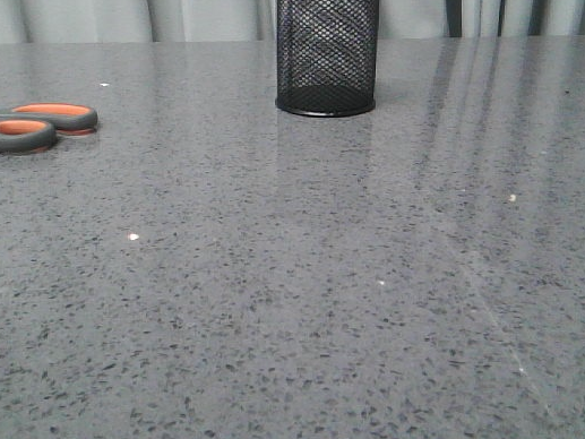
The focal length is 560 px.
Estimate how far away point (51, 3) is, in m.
0.727
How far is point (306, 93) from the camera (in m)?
0.423
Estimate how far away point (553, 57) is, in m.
0.726
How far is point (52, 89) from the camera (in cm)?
77.4
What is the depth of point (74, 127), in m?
0.389
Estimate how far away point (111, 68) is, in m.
0.712
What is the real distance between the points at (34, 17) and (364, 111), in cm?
51.3
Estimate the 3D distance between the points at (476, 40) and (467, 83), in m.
0.056
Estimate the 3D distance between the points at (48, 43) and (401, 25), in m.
0.471
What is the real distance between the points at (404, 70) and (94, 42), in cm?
41.9
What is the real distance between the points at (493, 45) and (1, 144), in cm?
60.9
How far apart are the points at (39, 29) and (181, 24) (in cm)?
19.0
